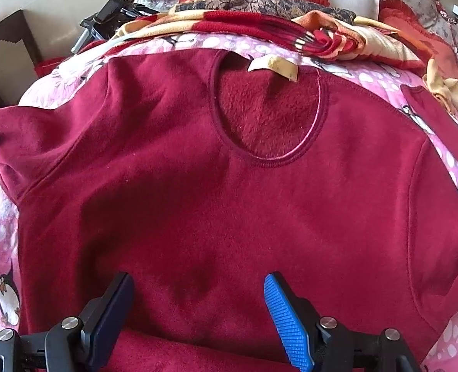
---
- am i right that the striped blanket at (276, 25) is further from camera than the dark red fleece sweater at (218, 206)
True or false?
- True
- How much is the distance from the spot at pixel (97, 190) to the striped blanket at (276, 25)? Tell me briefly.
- Just about 279 millimeters.
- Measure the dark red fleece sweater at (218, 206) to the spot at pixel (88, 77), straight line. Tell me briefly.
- Somewhere around 234 millimeters.
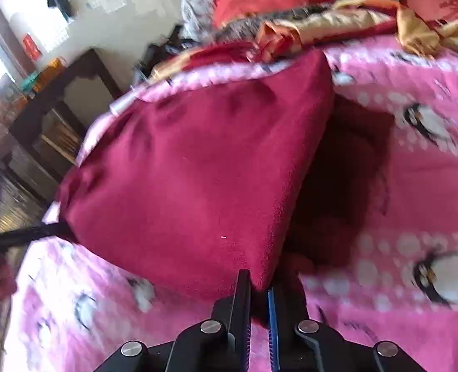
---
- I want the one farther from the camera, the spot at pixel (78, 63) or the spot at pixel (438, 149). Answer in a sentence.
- The spot at pixel (78, 63) is further away.
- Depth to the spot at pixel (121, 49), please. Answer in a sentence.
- It's about 1452 millimeters away.
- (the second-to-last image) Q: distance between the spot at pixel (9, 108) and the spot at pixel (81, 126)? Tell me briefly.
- approx 119 millimeters
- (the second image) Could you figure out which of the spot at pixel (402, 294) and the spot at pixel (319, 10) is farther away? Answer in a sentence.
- I'd go with the spot at pixel (319, 10).
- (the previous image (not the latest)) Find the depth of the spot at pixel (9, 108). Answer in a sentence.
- I'd estimate 181 millimeters.
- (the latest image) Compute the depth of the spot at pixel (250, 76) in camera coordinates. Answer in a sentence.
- It's roughly 349 millimeters from the lens.
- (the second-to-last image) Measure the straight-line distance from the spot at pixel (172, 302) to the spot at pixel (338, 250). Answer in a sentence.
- The distance is about 122 millimeters.
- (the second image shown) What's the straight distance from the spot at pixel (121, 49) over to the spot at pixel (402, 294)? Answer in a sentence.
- It comes to 1868 millimeters.
